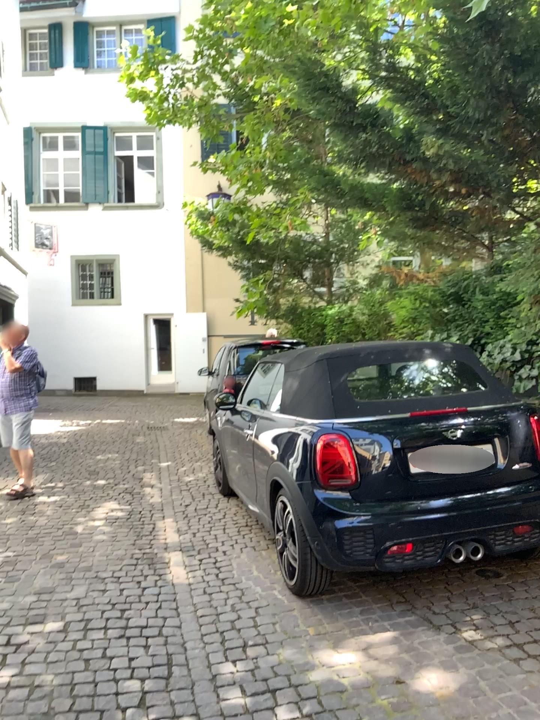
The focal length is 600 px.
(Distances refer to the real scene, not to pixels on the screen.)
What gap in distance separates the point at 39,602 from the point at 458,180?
4.24 meters

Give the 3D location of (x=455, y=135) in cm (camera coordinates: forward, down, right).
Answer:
(469, -174, 144)

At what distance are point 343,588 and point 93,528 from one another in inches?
85.7

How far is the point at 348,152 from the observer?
196 inches

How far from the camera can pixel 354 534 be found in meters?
3.11

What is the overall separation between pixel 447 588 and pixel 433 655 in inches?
29.0

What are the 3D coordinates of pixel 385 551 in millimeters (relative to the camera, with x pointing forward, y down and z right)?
(3129, 1006, 594)

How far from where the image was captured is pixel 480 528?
3.22 m

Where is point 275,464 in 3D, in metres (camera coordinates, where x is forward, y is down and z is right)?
(3.77, 0.67, 0.03)

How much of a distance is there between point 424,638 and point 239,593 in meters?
1.14

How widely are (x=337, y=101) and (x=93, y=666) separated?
4.40 metres

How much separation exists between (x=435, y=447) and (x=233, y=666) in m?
1.51

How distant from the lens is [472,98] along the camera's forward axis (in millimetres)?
4188

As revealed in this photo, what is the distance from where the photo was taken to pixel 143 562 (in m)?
4.02

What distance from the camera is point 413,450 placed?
325 cm

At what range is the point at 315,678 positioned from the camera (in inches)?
102

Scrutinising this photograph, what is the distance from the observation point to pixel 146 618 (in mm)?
3223

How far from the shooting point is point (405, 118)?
4.64 meters
